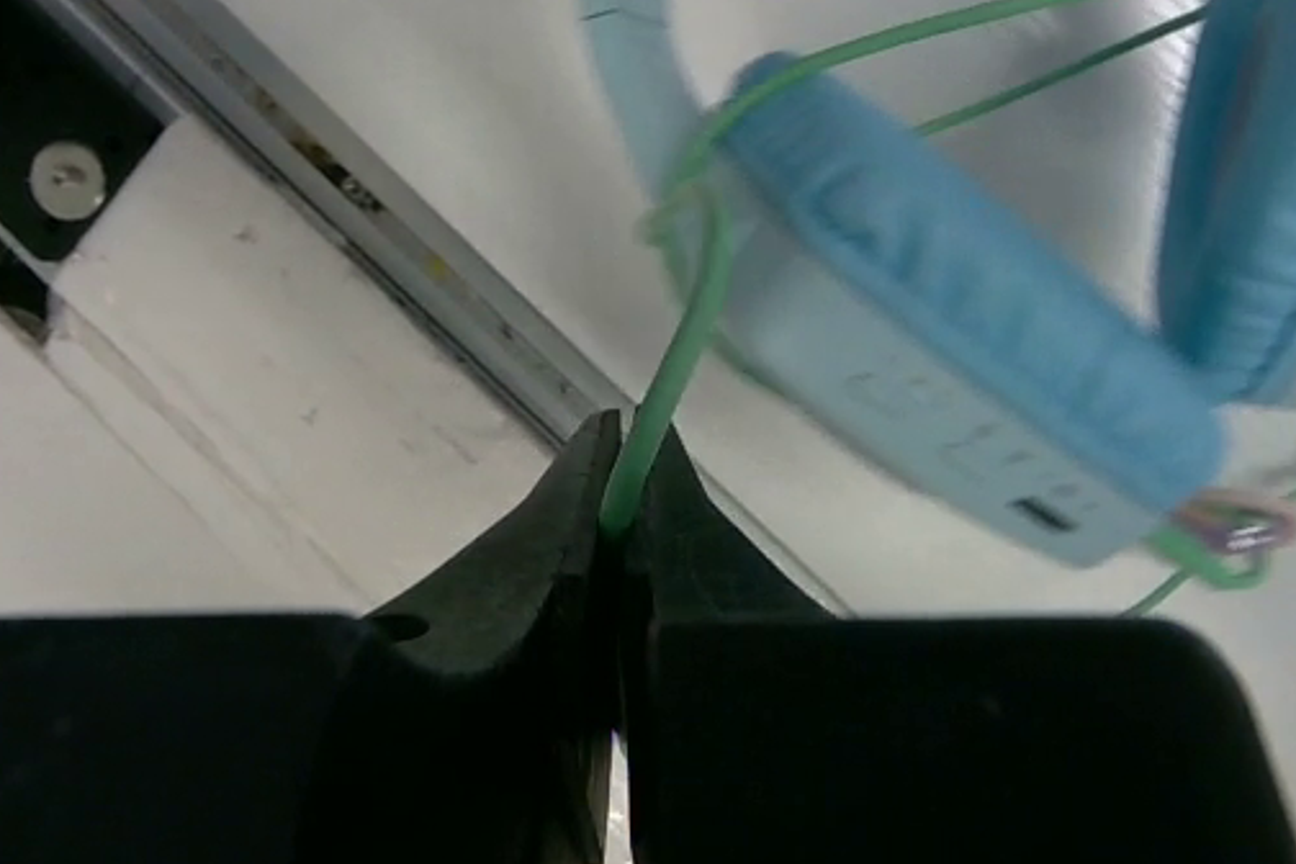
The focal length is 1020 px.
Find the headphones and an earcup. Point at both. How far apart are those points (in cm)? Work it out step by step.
Headphones: pixel (898, 304), depth: about 18.1 cm
Earcup: pixel (875, 201), depth: about 18.1 cm
Offset in the image plane: about 1.9 cm
Depth offset = 18.1 - 18.1 = 0.0 cm
Straight-line distance = sqrt(offset in the image plane^2 + depth offset^2) = sqrt(1.9^2 + 0.0^2) = 1.9 cm
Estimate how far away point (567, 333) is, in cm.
35.4
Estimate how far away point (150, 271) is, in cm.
37.4
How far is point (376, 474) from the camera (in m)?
0.37
